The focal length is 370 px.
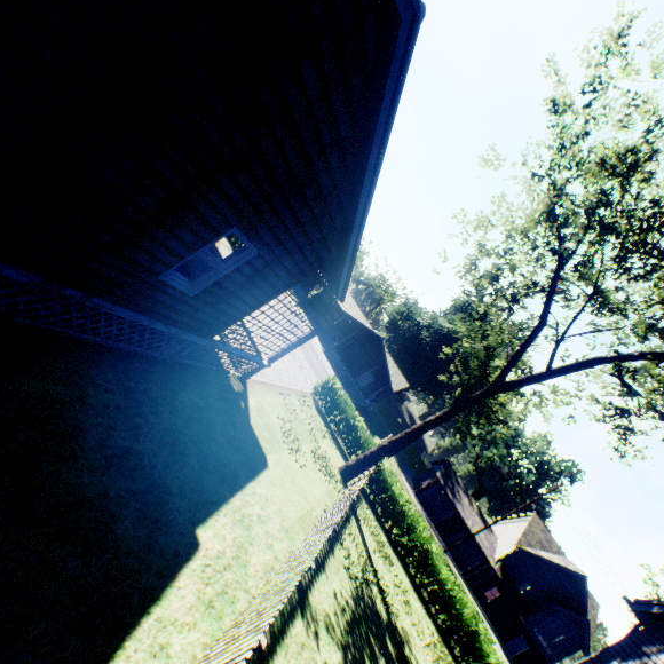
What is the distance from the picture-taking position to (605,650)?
1024 centimetres

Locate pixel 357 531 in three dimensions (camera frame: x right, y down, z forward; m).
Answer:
(1.07, 8.32, 15.46)

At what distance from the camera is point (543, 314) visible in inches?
693

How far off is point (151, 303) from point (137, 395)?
1.94m

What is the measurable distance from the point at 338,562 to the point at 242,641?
7.76 meters

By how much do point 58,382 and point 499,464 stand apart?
7946cm

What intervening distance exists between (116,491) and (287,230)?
5184mm

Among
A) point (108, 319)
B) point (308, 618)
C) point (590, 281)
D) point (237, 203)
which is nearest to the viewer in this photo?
point (237, 203)

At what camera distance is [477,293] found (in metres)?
17.0

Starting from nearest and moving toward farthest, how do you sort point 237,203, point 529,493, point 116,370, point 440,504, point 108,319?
point 237,203 < point 116,370 < point 108,319 < point 440,504 < point 529,493

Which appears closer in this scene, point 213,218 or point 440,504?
point 213,218

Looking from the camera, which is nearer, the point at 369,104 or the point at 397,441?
the point at 369,104

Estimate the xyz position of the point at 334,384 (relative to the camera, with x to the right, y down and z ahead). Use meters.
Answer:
(0.17, 3.19, 22.60)

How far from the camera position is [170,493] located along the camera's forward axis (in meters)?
6.55

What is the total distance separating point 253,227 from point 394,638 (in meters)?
14.0

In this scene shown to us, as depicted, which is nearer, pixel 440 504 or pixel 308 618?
pixel 308 618

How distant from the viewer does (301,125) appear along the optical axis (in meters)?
5.03

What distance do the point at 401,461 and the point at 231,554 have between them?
4983 centimetres

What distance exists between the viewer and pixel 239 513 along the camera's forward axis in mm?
8230

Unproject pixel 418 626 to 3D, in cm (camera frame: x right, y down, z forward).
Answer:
(360, 1230, 1562)

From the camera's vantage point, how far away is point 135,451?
20.8 ft

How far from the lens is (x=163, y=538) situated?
5.85 metres

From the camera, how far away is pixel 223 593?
6406mm
